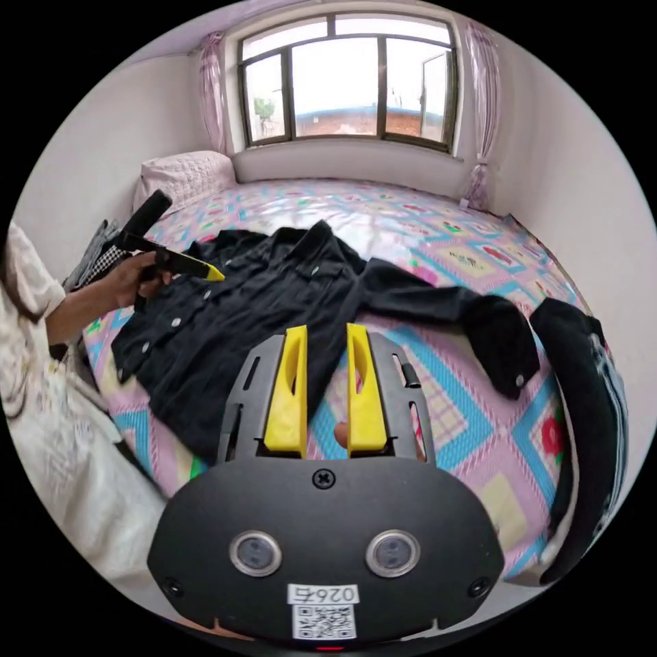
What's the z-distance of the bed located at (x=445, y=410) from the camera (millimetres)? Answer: It's roughly 247 millimetres from the lens.
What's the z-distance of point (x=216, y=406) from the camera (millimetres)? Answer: It's roughly 243 millimetres from the lens.
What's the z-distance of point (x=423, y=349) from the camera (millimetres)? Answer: It's roughly 317 millimetres from the lens.
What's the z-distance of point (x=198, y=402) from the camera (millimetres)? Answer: It's roughly 244 millimetres from the lens.
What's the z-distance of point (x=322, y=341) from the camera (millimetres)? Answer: It's roughly 290 millimetres from the lens.
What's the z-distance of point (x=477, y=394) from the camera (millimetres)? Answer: It's roughly 257 millimetres from the lens.
